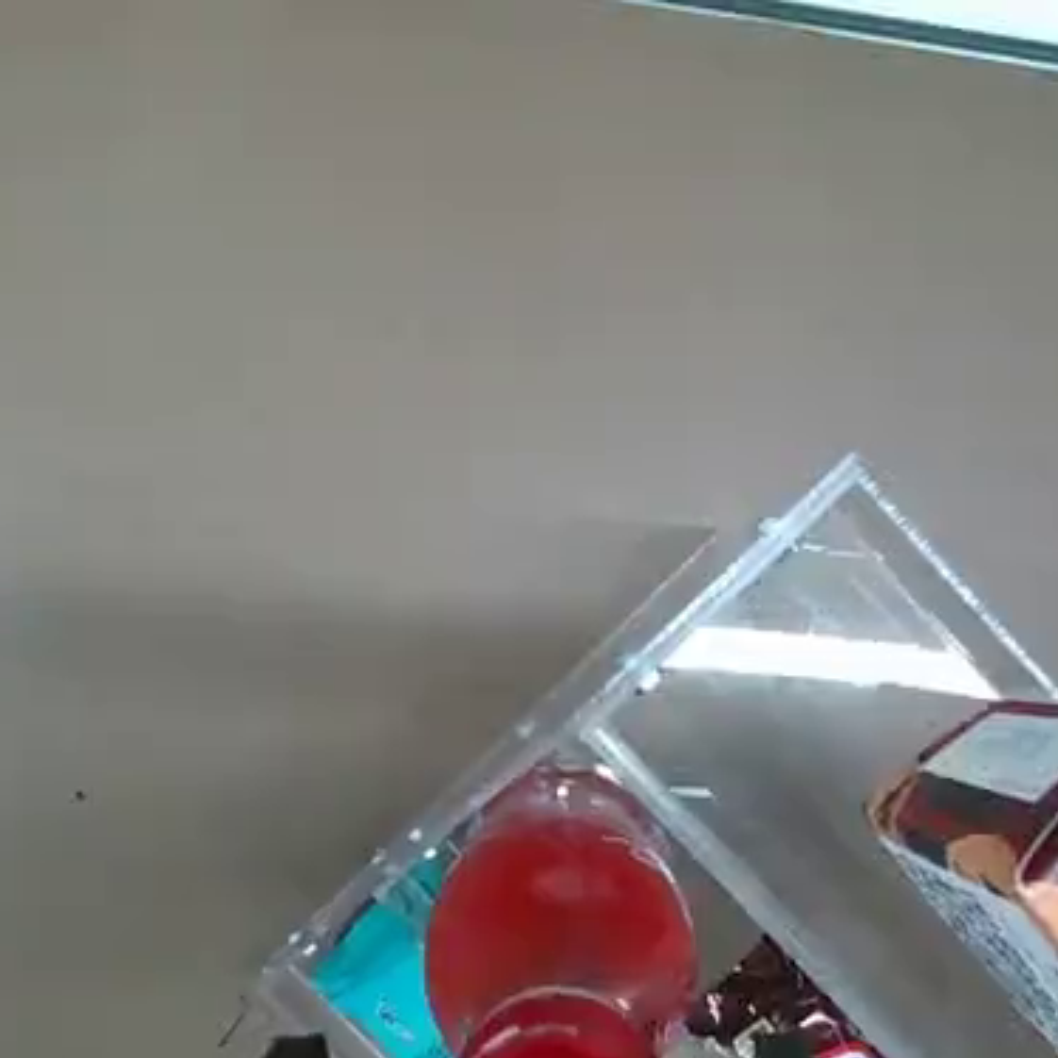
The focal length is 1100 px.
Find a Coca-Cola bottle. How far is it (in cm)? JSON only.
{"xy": [558, 946], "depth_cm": 18.0}
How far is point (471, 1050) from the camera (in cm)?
14.2
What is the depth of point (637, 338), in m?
0.388
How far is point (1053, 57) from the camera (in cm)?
39.1
